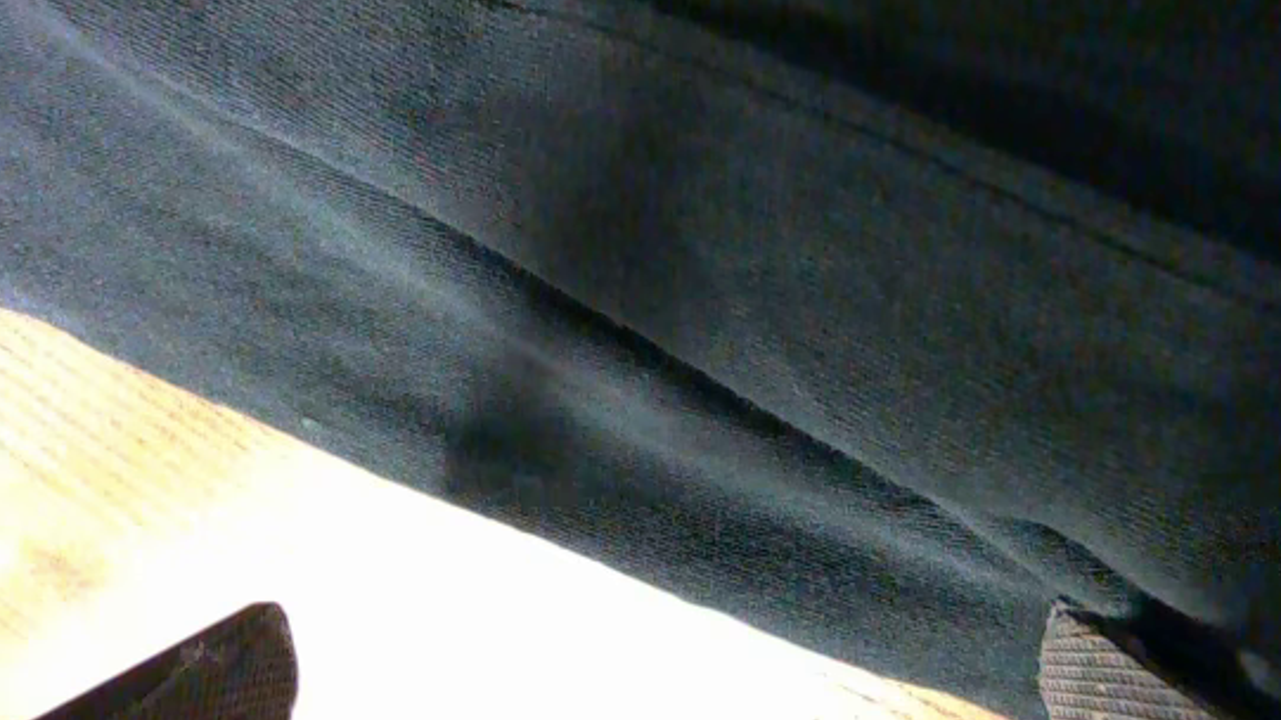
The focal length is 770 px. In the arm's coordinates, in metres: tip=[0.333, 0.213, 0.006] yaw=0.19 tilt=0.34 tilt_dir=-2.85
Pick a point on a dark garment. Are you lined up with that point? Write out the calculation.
Dark garment: pixel (853, 280)
Spot straight below the gripper: (718, 548)
Offset right in the image ≈ 0.016 m
Offset up in the image ≈ 0.046 m
Image right, in the arm's axes = (cos(yaw), sin(yaw)) = (cos(0.19), sin(0.19)) = (0.982, 0.189)
Image up, in the arm's axes = (-sin(yaw), cos(yaw)) = (-0.189, 0.982)
Move = offset right × image right + offset up × image up = 0.016 × (0.982, 0.189) + 0.046 × (-0.189, 0.982) = (0.007, 0.048) m
Goal = tip + move = (0.333, 0.213) + (0.007, 0.048) = (0.340, 0.261) m
Distance to move = √(0.007² + 0.048²) = 0.049 m
Lined up (within 0.02 m)? 0.049 ≥ 0.02, so no
